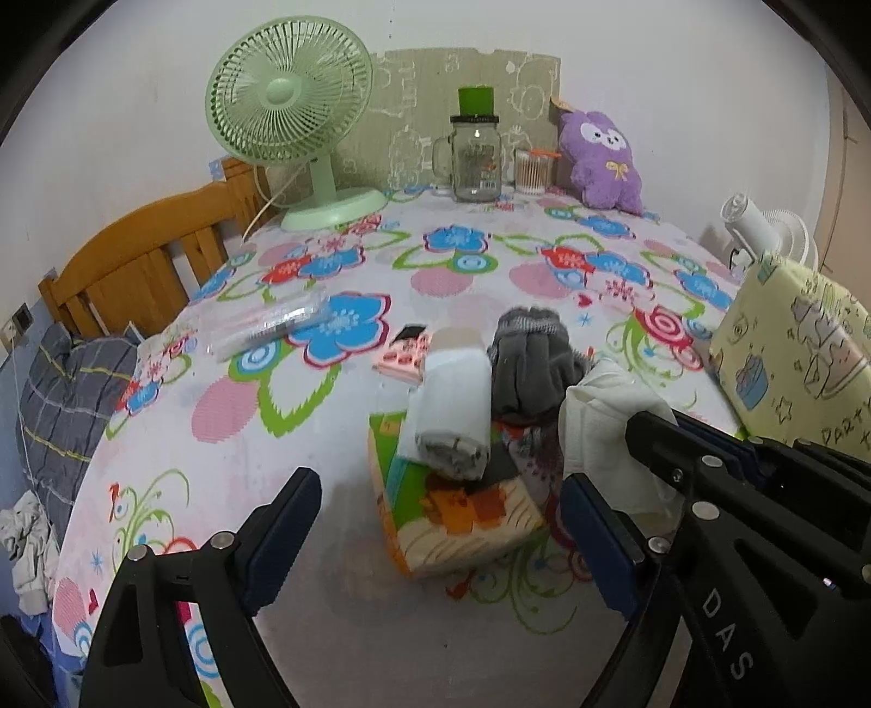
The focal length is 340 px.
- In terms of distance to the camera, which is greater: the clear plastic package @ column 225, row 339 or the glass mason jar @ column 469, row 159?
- The glass mason jar
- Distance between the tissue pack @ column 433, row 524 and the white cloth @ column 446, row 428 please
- ~3.4 cm
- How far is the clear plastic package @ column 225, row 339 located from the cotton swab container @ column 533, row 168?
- ~52.1 cm
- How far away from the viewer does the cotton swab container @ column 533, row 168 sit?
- ~46.6 cm
